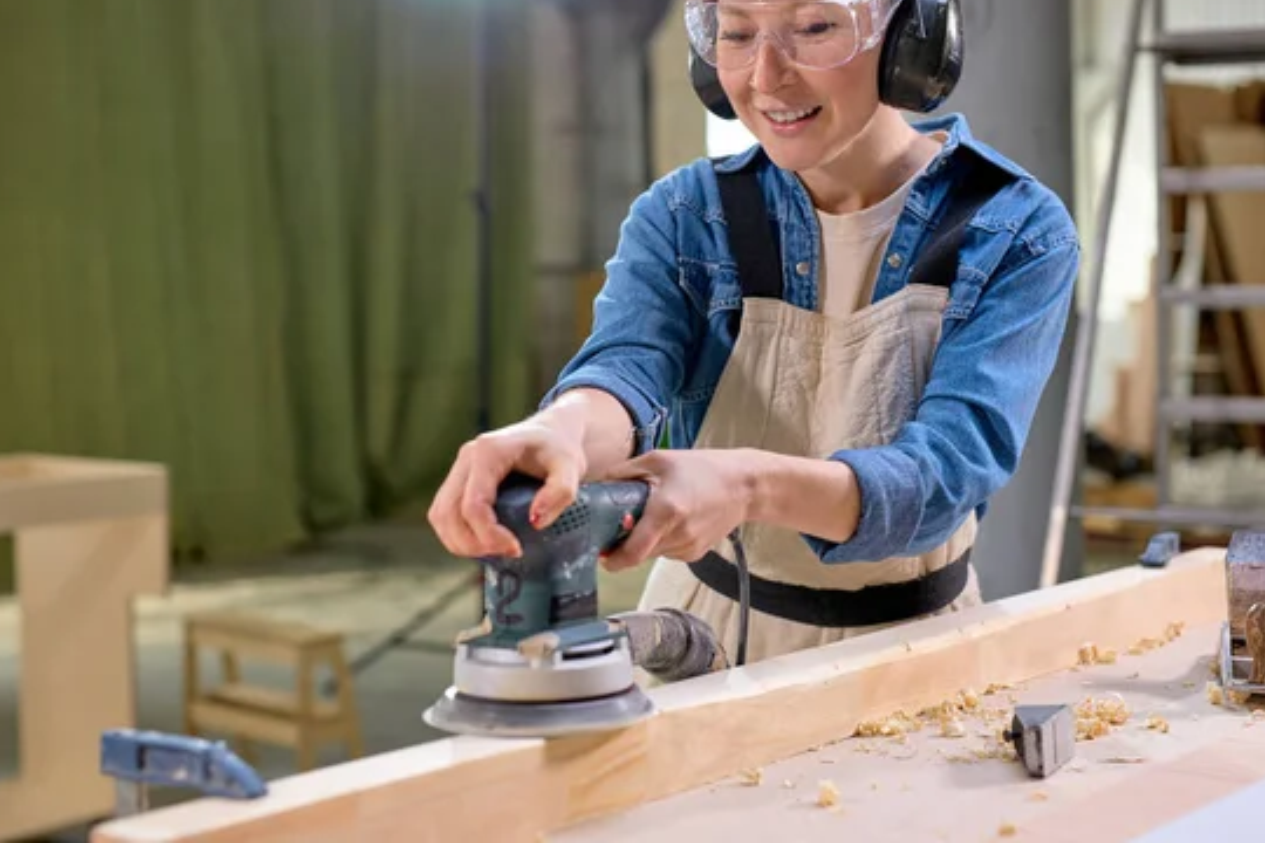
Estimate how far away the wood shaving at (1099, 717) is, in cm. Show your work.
Edge pixels: (1075, 713), (1130, 713)
Actual size ≈ 4.8 cm
Size in the image = 1130 - 1075 = 55 px
Focal length ≈ 1790 px
Distance = focal length · actual size / size in the image = 1790 · 4.8 / 55 = 156.2 cm
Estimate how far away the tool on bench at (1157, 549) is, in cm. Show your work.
Edge pixels: (1142, 552), (1180, 552)
Actual size ≈ 4.3 cm
Size in the image = 1180 - 1142 = 38 px
Distance = focal length · actual size / size in the image = 1790 · 4.3 / 38 = 202.6 cm
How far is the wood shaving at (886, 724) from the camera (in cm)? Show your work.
Edge pixels: (855, 729), (921, 724)
Actual size ≈ 5.6 cm
Size in the image = √((921 - 855)² + (729 - 724)²) = 66 px
Distance = focal length · actual size / size in the image = 1790 · 5.6 / 66 = 151.9 cm
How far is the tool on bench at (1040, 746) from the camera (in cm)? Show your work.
Edge pixels: (1039, 704), (1039, 779)
Actual size ≈ 5.8 cm
Size in the image = 779 - 704 = 75 px
Distance = focal length · actual size / size in the image = 1790 · 5.8 / 75 = 138.4 cm
